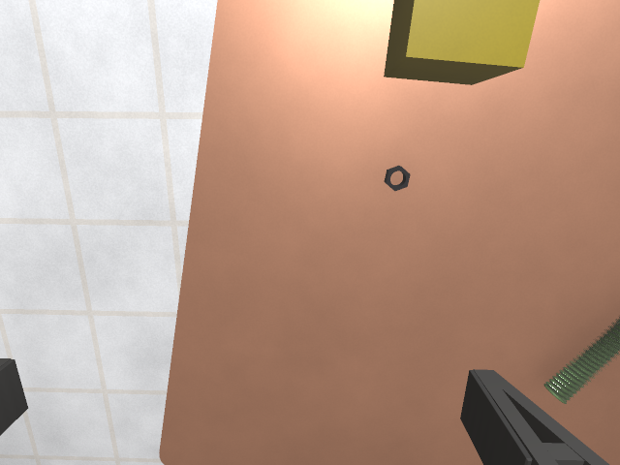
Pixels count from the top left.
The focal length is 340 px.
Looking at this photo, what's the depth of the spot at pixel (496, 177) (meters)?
0.153 meters
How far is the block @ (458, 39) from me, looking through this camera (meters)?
0.105 meters
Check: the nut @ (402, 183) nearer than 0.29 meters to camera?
Yes
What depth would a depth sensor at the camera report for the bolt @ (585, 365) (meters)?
0.164 meters
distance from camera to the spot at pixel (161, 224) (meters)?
0.164 meters
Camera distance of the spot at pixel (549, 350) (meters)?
0.176 meters
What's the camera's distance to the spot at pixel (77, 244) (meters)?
0.168 meters
